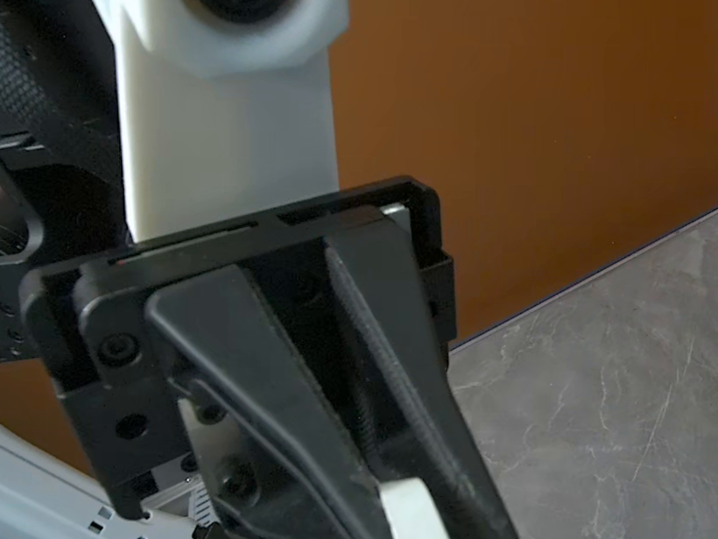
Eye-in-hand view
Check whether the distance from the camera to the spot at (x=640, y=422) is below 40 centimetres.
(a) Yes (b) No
(b)
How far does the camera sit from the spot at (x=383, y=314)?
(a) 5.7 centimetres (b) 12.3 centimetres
(b)
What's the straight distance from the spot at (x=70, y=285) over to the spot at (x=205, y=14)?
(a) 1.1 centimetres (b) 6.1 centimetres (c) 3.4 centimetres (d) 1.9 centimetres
(b)
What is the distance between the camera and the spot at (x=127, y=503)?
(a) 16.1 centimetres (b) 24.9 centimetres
(a)
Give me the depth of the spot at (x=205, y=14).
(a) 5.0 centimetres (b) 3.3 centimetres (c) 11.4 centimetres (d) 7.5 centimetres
(c)
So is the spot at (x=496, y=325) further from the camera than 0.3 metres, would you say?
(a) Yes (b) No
(a)
